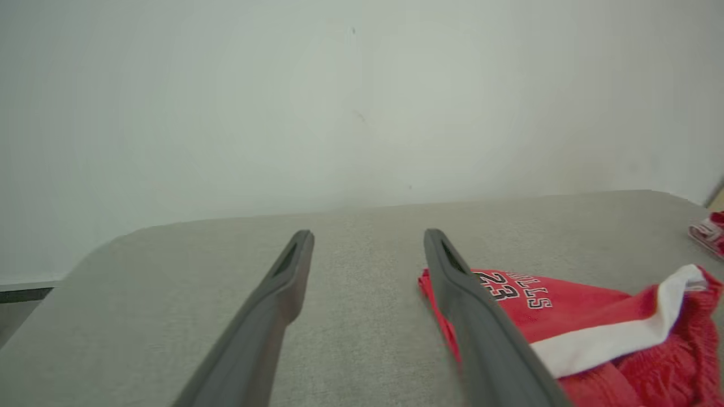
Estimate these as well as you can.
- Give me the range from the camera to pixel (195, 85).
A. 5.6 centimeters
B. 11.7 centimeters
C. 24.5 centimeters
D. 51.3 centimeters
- D
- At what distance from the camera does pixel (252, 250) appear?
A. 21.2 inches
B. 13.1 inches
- B
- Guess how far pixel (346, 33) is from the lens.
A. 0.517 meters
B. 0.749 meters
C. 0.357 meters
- A
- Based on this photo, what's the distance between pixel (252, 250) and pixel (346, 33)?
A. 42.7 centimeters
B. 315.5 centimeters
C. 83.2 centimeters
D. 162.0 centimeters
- A
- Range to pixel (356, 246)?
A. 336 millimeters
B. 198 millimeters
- A
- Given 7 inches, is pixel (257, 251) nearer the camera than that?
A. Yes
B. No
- B
